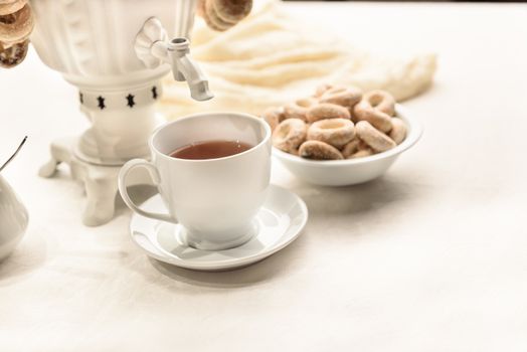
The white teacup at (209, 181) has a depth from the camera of 89.1 cm.
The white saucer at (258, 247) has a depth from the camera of 93.0 cm.
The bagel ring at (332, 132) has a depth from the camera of 99.2 cm.
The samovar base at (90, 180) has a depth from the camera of 103.0 cm.
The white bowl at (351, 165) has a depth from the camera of 98.4 cm.
